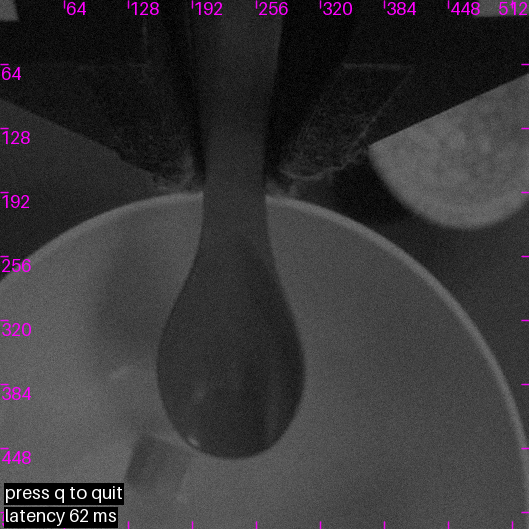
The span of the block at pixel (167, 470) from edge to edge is 0.8 inches.
